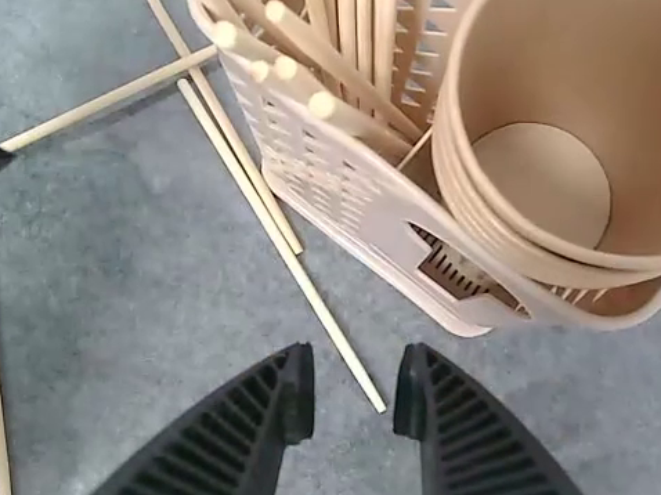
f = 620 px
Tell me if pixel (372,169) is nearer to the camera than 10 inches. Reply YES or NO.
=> YES
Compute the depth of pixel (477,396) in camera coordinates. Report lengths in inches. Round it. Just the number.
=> 4
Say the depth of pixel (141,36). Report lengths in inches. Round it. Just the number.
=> 13
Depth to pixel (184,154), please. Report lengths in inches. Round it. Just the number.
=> 13
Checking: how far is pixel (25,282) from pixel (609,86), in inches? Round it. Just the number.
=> 11
